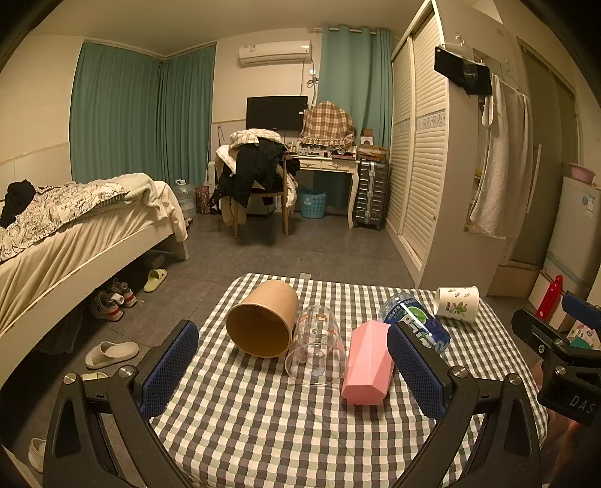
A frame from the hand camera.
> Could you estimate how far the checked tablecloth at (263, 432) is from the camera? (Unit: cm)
19.3 cm.
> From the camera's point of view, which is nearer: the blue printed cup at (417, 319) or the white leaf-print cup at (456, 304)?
The blue printed cup.
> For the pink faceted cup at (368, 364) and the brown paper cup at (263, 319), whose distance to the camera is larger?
The brown paper cup.
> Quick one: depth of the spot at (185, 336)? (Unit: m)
0.092 m.
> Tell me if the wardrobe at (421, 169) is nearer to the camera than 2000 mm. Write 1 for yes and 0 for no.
1
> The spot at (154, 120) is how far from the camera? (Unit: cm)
258.4 cm.
